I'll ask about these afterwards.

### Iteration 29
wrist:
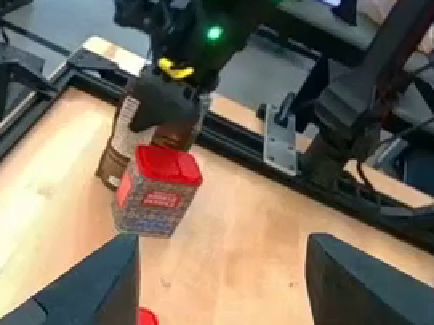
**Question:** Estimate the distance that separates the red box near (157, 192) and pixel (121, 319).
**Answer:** 16.6 in

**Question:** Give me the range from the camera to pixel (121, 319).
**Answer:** 3.2 in

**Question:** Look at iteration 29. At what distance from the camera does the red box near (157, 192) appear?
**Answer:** 19.7 in

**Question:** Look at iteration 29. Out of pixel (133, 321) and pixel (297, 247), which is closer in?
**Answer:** pixel (133, 321)


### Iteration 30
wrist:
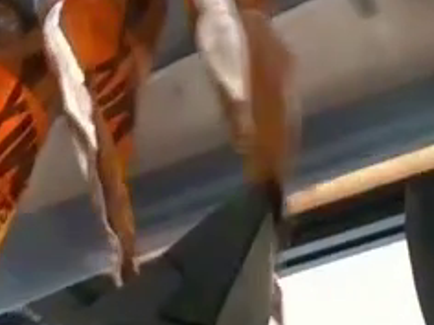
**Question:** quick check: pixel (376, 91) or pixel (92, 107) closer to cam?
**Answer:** pixel (92, 107)

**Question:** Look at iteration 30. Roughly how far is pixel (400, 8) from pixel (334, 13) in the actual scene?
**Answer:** 1.0 in


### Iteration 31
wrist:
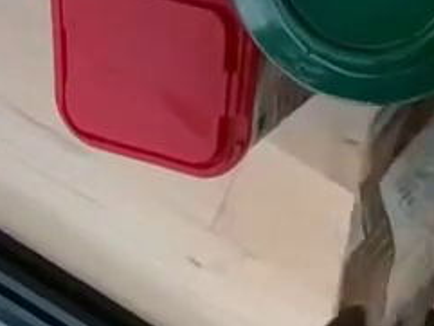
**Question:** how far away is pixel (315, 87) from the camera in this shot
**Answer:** 3.5 in


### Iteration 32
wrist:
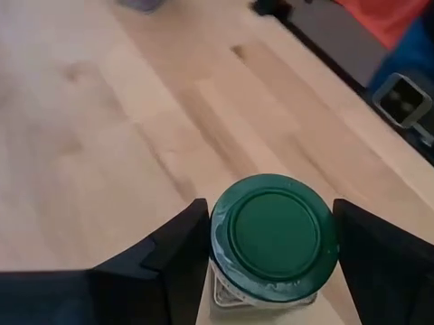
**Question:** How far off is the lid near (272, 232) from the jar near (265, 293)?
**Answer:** 0.7 in

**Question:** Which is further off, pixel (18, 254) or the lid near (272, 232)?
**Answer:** pixel (18, 254)

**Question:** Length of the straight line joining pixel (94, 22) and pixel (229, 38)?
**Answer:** 6.0 in

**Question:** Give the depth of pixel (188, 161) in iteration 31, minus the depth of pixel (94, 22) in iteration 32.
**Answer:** -8.1 in

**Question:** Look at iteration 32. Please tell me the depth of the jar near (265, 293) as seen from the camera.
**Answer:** 3.3 in

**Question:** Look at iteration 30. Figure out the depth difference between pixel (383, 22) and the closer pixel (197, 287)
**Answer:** 5.9 in

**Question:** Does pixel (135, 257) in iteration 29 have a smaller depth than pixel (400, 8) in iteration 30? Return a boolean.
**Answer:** true

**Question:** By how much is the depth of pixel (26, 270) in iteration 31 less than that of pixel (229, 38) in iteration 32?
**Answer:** 2.9 in

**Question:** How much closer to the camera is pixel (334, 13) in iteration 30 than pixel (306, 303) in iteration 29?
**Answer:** 13.5 in

